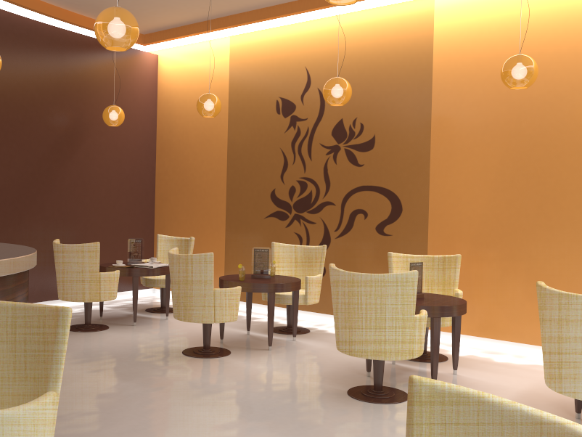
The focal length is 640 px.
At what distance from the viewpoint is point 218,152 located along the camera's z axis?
30.5ft

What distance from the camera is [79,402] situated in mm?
4607

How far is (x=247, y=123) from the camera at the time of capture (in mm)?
8984

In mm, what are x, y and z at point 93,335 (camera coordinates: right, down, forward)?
(-2149, 1274, 6910)

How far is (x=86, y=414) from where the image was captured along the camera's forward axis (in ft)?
14.3

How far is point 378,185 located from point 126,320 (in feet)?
11.5

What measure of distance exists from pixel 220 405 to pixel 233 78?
5600 mm

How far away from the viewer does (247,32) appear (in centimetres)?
897

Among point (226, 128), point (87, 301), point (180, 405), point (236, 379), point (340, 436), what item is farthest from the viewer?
point (226, 128)

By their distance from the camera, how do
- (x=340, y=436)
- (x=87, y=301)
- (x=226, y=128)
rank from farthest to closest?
(x=226, y=128), (x=87, y=301), (x=340, y=436)

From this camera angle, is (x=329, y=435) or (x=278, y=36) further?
(x=278, y=36)

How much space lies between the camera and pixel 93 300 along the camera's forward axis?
7.00 m

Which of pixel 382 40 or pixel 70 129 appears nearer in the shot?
pixel 382 40

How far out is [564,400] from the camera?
5.14 meters

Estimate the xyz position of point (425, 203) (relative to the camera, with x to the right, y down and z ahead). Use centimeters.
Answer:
(153, -17, 742)

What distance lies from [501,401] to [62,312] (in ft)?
5.82

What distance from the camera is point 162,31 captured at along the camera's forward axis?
937 cm

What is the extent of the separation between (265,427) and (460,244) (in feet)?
12.2

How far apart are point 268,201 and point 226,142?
1.17m

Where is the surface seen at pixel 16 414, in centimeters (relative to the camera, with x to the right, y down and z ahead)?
(-103, 74, 237)

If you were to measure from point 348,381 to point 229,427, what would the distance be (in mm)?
1525

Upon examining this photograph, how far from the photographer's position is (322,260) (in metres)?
7.54

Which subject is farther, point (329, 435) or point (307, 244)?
point (307, 244)
